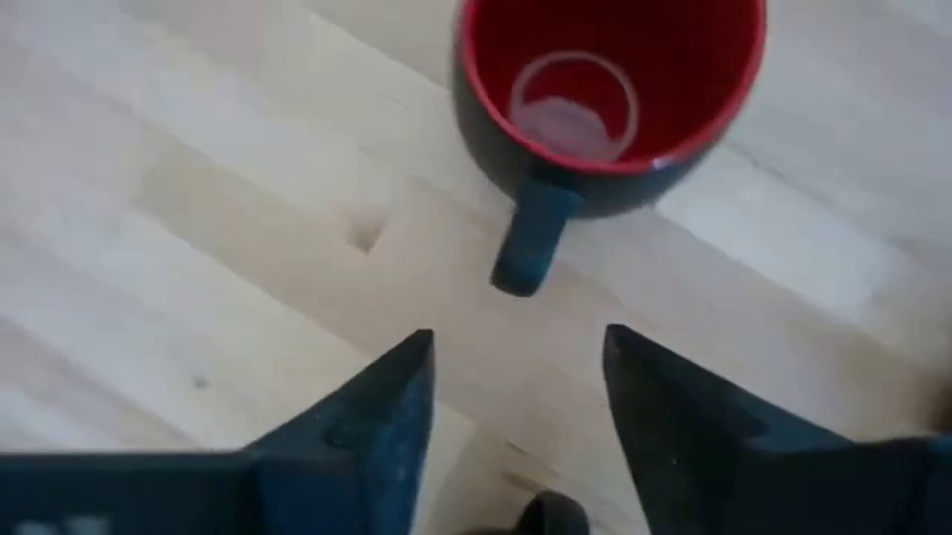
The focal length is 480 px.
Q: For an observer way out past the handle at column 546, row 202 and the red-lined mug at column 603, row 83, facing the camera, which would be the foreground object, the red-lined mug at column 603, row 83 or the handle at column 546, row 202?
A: the red-lined mug
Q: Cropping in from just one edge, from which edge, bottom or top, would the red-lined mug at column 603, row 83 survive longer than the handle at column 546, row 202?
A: bottom
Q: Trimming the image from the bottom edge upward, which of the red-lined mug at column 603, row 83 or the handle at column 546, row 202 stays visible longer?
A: the red-lined mug
